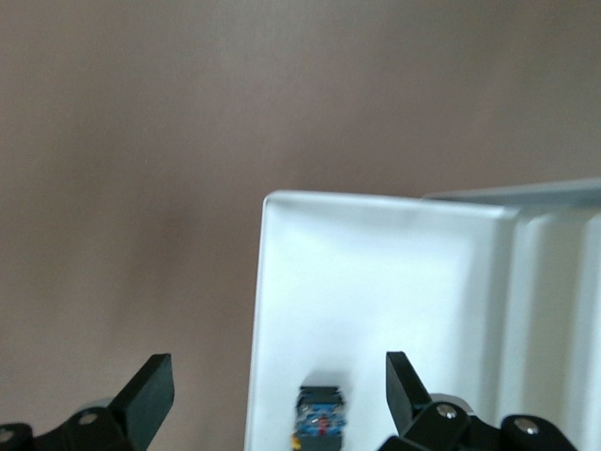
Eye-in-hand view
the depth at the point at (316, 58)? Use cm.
34.9 cm

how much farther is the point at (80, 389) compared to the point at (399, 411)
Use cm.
22.3 cm

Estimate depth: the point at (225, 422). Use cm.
36.5 cm

